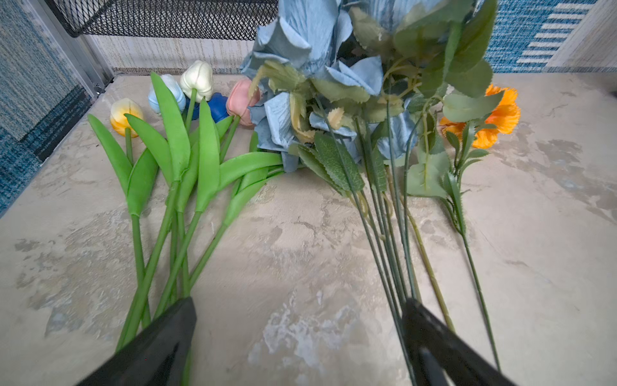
What do the fingertips have to move, sideways, up/down and forward/back, to reach the green flower stem at 193,91? I need it in millimetres. A rough figure will do. Format: JSON Use signs: + is right and up and forward.
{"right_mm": -105, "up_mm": 69, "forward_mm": 186}
